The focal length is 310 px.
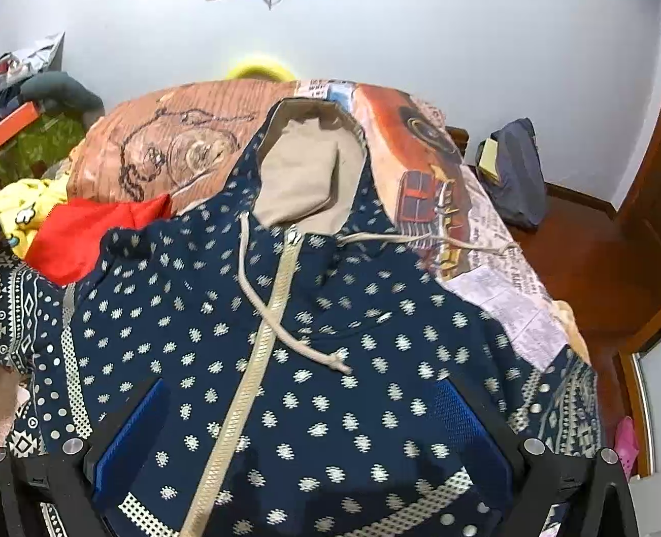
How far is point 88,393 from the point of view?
0.608 ft

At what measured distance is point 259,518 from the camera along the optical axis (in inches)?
5.35

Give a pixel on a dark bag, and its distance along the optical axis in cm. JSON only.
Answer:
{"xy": [513, 174], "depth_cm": 110.8}

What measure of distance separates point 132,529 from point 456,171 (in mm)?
609

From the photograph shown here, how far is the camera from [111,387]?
19.3 cm

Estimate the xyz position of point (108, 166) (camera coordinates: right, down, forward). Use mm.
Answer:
(-382, -189, 428)

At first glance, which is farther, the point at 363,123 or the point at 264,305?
the point at 363,123

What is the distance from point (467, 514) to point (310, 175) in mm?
342

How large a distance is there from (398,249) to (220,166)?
321 mm

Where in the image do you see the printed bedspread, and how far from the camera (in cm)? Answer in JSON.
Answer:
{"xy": [188, 129], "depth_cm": 48.7}

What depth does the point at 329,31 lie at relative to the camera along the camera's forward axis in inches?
38.31

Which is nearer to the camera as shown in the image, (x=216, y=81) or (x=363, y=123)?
(x=363, y=123)

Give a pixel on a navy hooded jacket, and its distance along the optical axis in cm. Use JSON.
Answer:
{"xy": [335, 336], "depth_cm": 22.5}

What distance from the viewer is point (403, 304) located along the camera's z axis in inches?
9.49

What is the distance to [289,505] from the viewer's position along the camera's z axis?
145mm

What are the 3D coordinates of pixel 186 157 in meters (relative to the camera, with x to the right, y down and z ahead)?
(-0.244, -0.198, 0.478)

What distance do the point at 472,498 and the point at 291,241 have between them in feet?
0.78

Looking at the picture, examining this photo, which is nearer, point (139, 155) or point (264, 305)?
point (264, 305)

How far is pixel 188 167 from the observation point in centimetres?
48.0

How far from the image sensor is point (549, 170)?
51.59 inches
